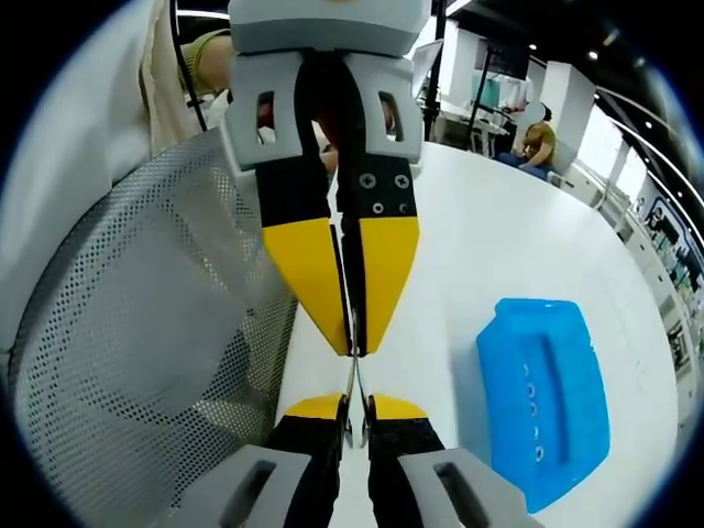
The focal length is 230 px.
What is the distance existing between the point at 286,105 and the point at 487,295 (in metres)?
0.247

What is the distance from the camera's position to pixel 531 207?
391mm

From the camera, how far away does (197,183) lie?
14.1cm

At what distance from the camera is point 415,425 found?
70 mm

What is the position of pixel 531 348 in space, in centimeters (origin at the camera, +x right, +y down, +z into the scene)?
(18.1, 6.8, 18.1)

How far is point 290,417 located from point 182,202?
0.163 metres

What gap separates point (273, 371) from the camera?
0.186m

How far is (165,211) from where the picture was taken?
0.389 feet

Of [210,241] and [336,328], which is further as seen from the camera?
[210,241]

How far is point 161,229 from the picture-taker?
11.7 cm

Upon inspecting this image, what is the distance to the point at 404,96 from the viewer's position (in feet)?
0.233

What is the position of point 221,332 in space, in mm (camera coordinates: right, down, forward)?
(-104, 40, 157)

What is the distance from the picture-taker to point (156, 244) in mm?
114

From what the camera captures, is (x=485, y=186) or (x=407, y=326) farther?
(x=485, y=186)

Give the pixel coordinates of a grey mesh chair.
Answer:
(142, 318)

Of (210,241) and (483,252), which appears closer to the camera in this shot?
(210,241)

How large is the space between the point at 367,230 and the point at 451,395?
6.09 inches

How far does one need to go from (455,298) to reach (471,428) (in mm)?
127
